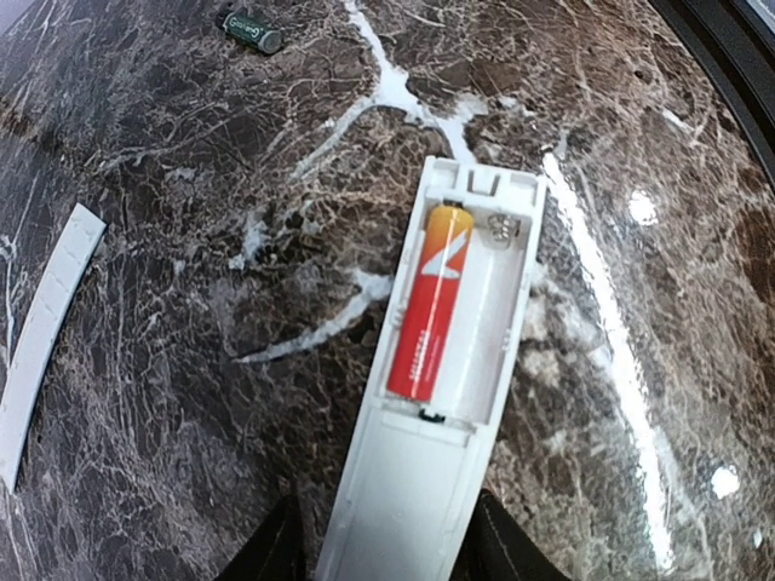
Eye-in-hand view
### If the green battery near (246, 29) were moved to the opposite side of the gripper, would it then be to the right of the gripper from the camera's view?
yes

### To place a caption next to the green battery near (246, 29) inside the gap between the green battery near (246, 29) and the gripper, should it sit to the right or left of the green battery near (246, 29)?
right

### Suppose a person claims the red battery near (451, 224) is farther from the lens than the green battery near (246, 29). Is that person right or wrong?
wrong

### If a background remover erased everything farther away than the nearer of the red battery near (451, 224) and the green battery near (246, 29), would the red battery near (451, 224) survive?
yes

